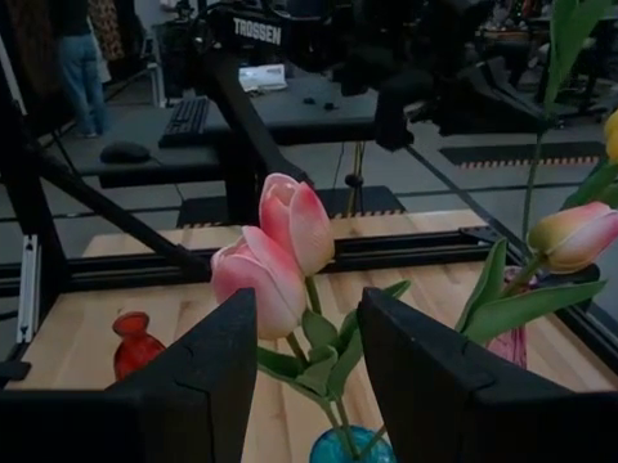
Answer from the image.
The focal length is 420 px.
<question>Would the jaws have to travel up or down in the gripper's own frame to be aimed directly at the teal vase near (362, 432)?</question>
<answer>down</answer>
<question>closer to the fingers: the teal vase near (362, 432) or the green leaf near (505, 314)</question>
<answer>the green leaf</answer>
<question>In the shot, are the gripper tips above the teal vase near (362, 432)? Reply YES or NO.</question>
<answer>YES</answer>
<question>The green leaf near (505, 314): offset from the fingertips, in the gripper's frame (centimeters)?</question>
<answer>right: 12.1cm, then down: 7.0cm, then forward: 10.9cm</answer>
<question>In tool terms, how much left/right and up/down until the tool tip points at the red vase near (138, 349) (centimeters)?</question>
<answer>left: 15.2cm, then down: 21.1cm</answer>
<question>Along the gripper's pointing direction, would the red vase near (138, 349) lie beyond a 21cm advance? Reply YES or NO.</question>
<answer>YES</answer>
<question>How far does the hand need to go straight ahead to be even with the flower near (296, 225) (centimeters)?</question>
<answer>approximately 5.7cm</answer>
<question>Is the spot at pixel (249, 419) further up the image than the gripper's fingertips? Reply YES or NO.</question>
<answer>NO</answer>
